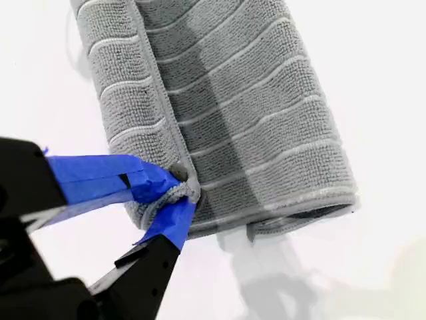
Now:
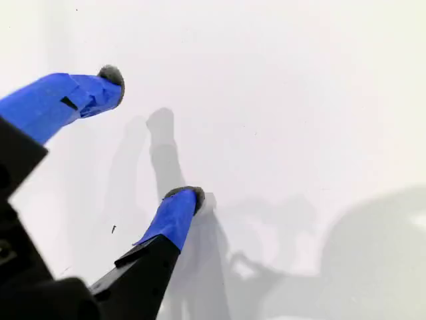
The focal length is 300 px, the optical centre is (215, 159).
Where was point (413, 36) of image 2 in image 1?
out of view
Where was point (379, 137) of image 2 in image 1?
out of view
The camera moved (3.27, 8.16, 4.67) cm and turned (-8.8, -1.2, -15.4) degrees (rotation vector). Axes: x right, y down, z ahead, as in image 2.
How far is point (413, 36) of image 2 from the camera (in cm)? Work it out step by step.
In image 1: out of view, so can't triangulate
Depth by eye ≈ 11.7 cm
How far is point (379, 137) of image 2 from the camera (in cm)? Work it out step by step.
In image 1: out of view, so can't triangulate
Depth by eye ≈ 12.4 cm
